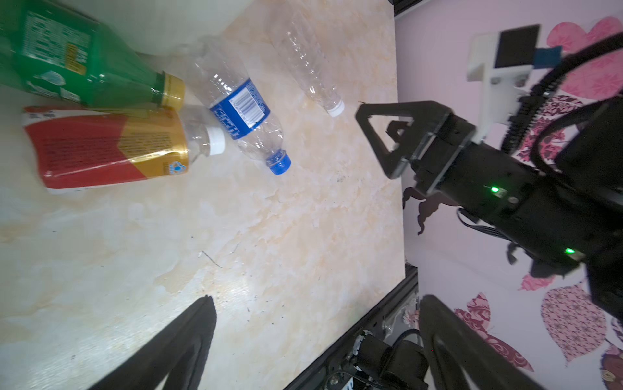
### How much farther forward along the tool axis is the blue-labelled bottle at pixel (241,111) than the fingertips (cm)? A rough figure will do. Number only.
19

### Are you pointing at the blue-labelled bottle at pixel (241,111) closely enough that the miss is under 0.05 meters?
No

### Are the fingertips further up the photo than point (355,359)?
Yes

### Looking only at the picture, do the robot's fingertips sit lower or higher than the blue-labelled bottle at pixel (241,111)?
Lower

